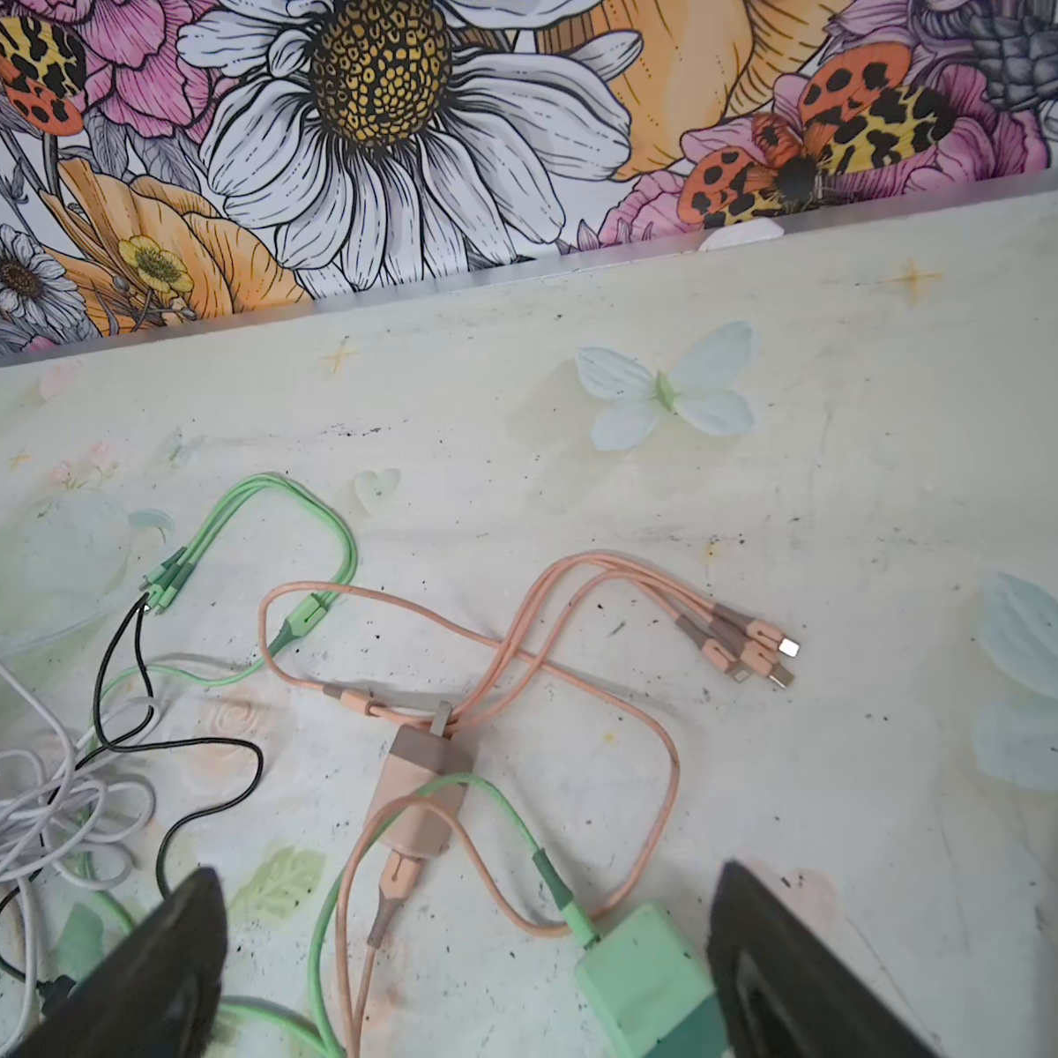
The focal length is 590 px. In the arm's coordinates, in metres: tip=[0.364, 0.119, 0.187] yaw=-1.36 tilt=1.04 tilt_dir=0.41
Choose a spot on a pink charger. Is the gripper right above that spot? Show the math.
Pink charger: pixel (420, 771)
Spot straight below the gripper: (599, 920)
Offset right in the image ≈ -0.064 m
Offset up in the image ≈ 0.050 m
Image right, in the arm's axes = (cos(yaw), sin(yaw)) = (cos(-1.36), sin(-1.36)) = (0.209, -0.978)
Image up, in the arm's axes = (-sin(yaw), cos(yaw)) = (0.978, 0.209)
Move = offset right * image right + offset up * image up = -0.064 * (0.209, -0.978) + 0.050 * (0.978, 0.209) = (0.036, 0.073) m
New position = tip + move = (0.364, 0.119) + (0.036, 0.073) = (0.400, 0.192) m
Distance to move = sqrt(0.036^2 + 0.073^2) = 0.081 m
Lined up (within 0.02 m)? 0.081 >= 0.02, so no
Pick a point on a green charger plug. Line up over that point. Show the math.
Green charger plug: pixel (644, 979)
Spot straight below the gripper: (599, 920)
Offset right in the image ≈ 0.016 m
Offset up in the image ≈ -0.018 m
Image right, in the arm's axes = (cos(yaw), sin(yaw)) = (cos(-1.36), sin(-1.36)) = (0.209, -0.978)
Image up, in the arm's axes = (-sin(yaw), cos(yaw)) = (0.978, 0.209)
Move = offset right * image right + offset up * image up = 0.016 * (0.209, -0.978) + (-0.018) * (0.978, 0.209) = (-0.014, -0.019) m
New position = tip + move = (0.364, 0.119) + (-0.014, -0.019) = (0.350, 0.100) m
Distance to move = sqrt((-0.014)^2 + (-0.019)^2) = 0.024 m
Lined up to begin with (within 0.02 m)? 0.024 >= 0.02, so no
